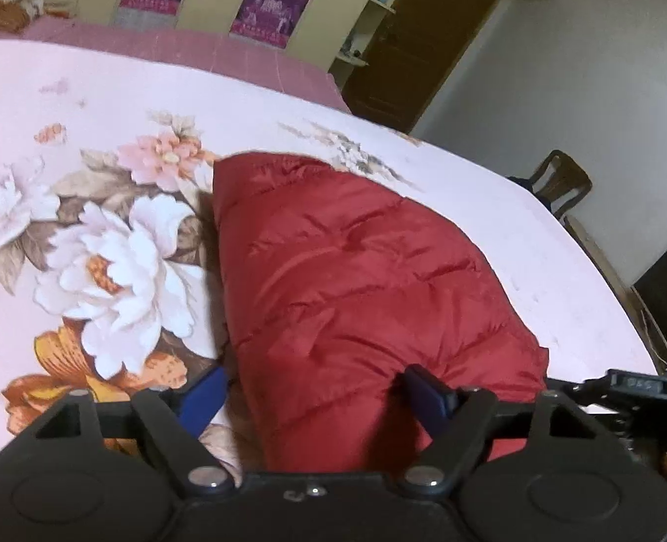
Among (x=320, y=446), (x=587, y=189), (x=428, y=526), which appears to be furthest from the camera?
(x=587, y=189)

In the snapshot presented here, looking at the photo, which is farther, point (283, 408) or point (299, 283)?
point (299, 283)

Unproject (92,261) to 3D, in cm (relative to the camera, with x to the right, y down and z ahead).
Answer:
(-13.9, -0.6, 18.3)

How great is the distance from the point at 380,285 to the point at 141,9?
7.394ft

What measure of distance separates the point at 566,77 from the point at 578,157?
1.941 feet

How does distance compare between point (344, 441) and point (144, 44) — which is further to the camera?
point (144, 44)

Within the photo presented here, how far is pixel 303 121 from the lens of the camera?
0.46 meters

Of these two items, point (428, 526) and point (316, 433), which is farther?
point (316, 433)

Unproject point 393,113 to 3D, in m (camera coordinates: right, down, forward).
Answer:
(0.515, -1.332, 2.916)

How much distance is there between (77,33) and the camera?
1008 millimetres

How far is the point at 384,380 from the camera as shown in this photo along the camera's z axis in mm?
133

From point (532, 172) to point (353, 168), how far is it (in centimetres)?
219.2

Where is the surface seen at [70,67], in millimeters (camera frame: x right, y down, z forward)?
(-309, -246, 306)

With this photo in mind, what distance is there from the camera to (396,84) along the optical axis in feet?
8.84

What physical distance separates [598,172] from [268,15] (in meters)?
2.13

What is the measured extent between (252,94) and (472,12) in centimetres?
284.6

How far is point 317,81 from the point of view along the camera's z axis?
60.26 inches

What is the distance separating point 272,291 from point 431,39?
301.4 cm

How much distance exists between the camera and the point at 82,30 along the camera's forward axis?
3.439 feet

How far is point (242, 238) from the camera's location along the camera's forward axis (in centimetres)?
19.2

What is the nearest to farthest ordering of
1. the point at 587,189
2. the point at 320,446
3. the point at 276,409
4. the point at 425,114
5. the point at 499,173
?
the point at 320,446
the point at 276,409
the point at 587,189
the point at 499,173
the point at 425,114

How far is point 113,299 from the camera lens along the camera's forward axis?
0.571 ft

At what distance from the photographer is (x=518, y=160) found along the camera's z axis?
2226 mm
